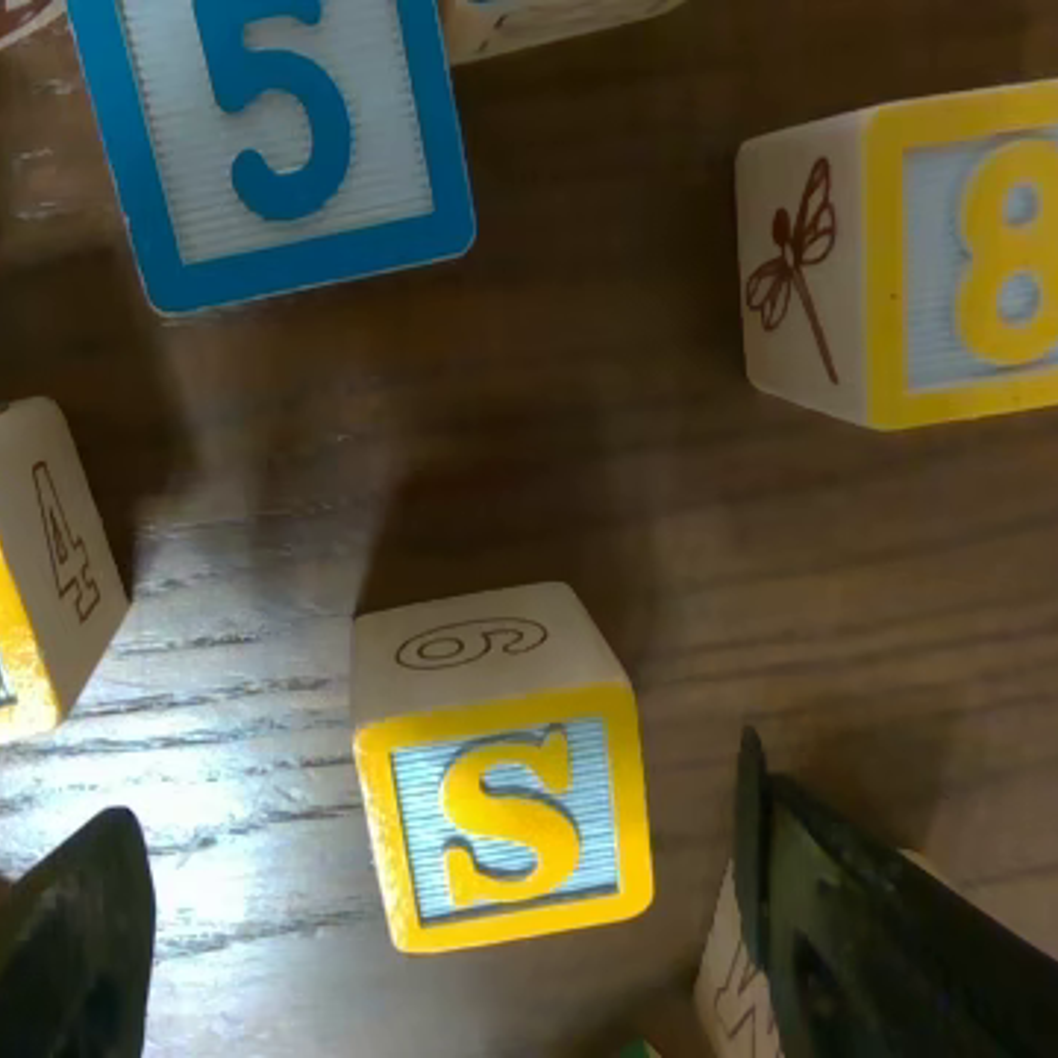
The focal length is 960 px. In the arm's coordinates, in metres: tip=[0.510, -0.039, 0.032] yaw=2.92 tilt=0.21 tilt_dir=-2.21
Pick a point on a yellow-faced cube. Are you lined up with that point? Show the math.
Yellow-faced cube: pixel (495, 695)
Where the gripper would land: (414, 830)
Gap right in the image ~ 0.008 m
Gap up in the image ~ 0.015 m
Image right, in the arm's axes = (cos(yaw), sin(yaw)) = (cos(2.92), sin(2.92)) = (-0.976, 0.220)
Image up, in the arm's axes = (-sin(yaw), cos(yaw)) = (-0.220, -0.976)
Move = gap right * image right + gap up * image up = 0.008 * (-0.976, 0.220) + 0.015 * (-0.220, -0.976) = (-0.011, -0.013) m
Target = tip + move = (0.510, -0.039) + (-0.011, -0.013) = (0.499, -0.052) m
Length of the move = sqrt((-0.011)**2 + (-0.013)**2) = 0.017 m
Lined up (within 0.02 m)? 0.017 < 0.02, so yes
